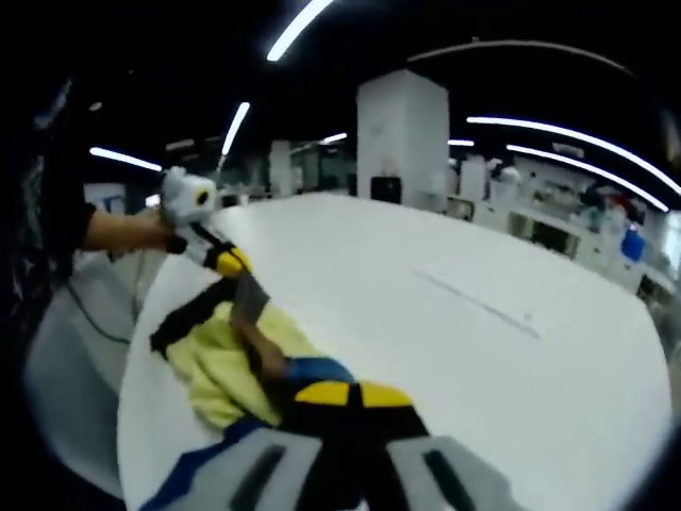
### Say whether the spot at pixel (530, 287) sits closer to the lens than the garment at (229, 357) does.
no

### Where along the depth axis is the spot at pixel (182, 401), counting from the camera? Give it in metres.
0.171 m

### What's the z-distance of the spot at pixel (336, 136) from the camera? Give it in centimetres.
462.3 cm

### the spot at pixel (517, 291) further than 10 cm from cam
yes

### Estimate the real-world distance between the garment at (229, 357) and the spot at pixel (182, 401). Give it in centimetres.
9.3 cm

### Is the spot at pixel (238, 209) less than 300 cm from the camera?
yes

